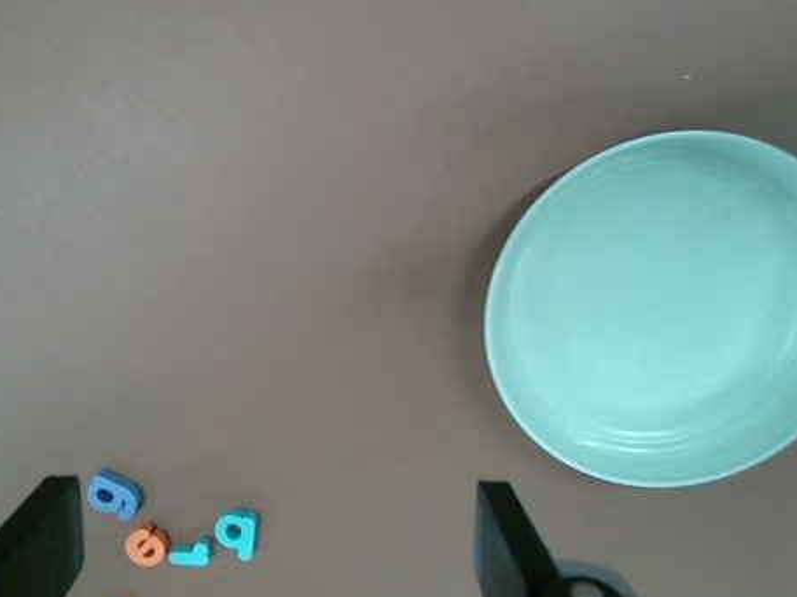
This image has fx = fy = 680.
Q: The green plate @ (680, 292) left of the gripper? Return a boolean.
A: False
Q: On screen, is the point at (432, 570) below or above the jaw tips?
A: Below.
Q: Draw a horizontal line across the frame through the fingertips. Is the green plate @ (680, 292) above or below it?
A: Above.
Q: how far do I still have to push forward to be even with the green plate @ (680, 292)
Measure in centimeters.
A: 21.0 centimeters.
